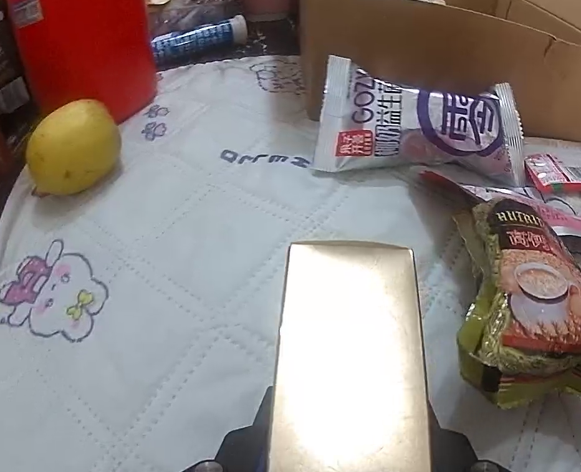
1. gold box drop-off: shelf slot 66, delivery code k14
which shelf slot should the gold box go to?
shelf slot 66
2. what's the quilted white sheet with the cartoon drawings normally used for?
covering a surface or bed
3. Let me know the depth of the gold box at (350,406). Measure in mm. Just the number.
75
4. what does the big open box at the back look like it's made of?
it looks like it's made of brown cardboard.
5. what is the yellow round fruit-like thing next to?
it's next to the red container.
